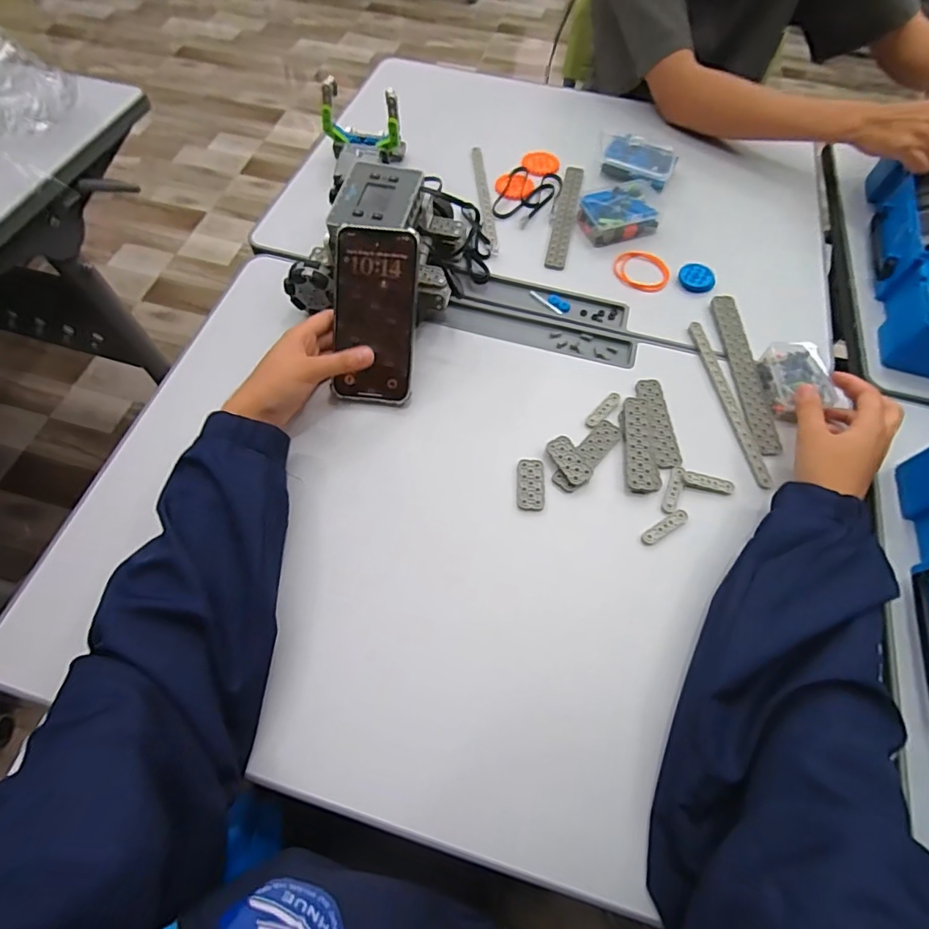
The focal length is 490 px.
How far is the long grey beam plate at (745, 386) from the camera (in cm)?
51.9
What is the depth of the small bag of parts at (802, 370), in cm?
49.7
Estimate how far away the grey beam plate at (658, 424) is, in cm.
49.1
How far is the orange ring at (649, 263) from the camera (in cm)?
59.3
